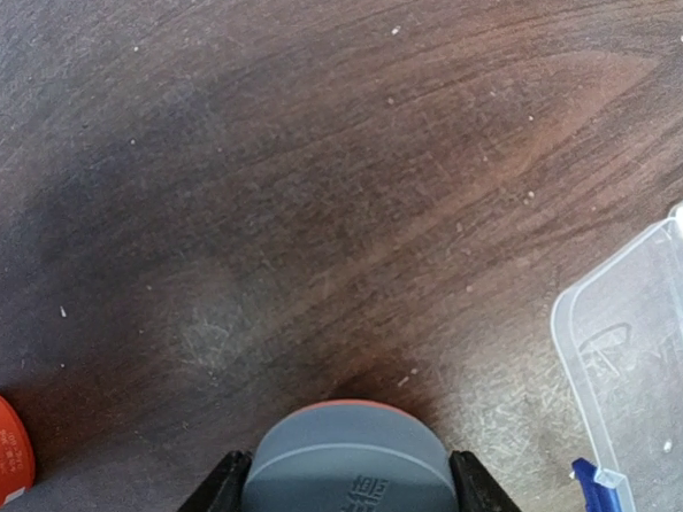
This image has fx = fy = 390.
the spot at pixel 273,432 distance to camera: 3 in
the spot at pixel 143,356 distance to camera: 5 in
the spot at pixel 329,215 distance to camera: 5 in
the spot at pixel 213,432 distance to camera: 4 in
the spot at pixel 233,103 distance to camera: 5 in
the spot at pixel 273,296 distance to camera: 5 in
